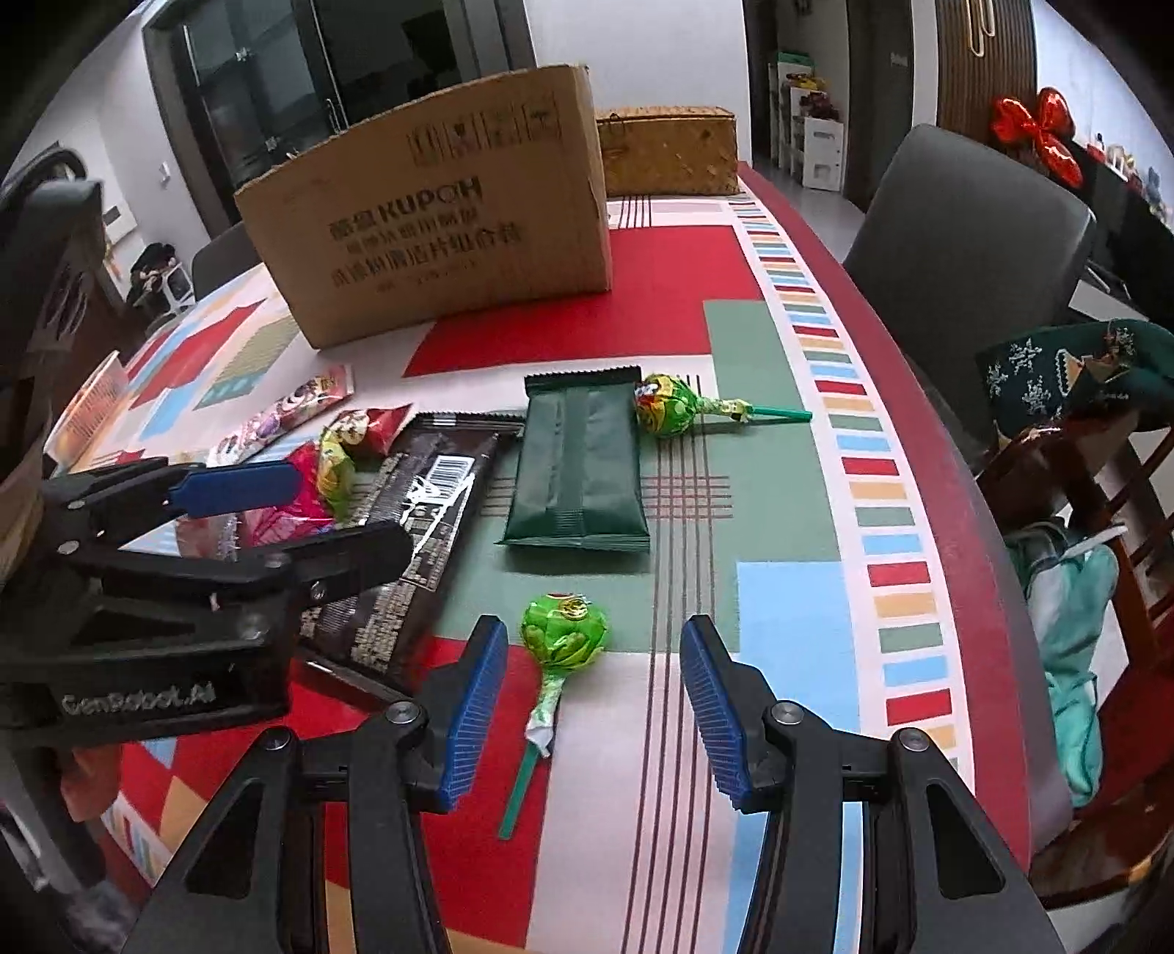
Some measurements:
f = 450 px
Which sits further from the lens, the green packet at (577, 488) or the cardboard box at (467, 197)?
cardboard box

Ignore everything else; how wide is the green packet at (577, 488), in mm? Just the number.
47

